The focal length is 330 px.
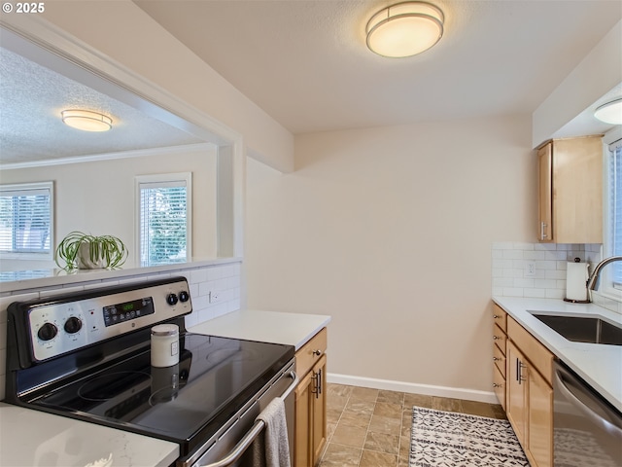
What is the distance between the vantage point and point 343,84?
7.33 ft

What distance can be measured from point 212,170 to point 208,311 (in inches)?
85.3

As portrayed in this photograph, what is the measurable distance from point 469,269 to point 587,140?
1.23m

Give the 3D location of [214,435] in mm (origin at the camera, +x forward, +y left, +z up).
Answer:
(877, 256, -534)

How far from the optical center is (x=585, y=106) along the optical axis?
1850 mm

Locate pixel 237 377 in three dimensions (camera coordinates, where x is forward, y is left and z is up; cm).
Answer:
(112, 25, -49)

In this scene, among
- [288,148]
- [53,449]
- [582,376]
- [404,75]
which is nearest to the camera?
[53,449]

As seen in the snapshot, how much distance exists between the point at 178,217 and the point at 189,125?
7.25 ft

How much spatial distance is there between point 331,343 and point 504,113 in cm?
250

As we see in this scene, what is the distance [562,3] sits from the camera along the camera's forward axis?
56.4 inches

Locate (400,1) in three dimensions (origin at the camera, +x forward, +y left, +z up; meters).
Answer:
(1.43, -0.39, 1.00)

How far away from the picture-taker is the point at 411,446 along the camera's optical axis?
86.9 inches

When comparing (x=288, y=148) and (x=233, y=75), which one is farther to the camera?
(x=288, y=148)

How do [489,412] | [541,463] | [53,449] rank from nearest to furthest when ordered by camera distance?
[53,449] → [541,463] → [489,412]

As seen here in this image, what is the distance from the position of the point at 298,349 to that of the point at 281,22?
1.56 meters

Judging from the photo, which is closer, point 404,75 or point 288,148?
point 404,75

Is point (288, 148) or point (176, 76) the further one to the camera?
point (288, 148)

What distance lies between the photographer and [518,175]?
2725 millimetres

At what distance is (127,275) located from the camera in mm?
1434

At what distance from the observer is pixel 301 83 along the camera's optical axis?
7.30 ft

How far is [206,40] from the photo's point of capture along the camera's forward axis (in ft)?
5.70

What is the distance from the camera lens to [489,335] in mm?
2809

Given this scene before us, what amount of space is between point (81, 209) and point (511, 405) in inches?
196
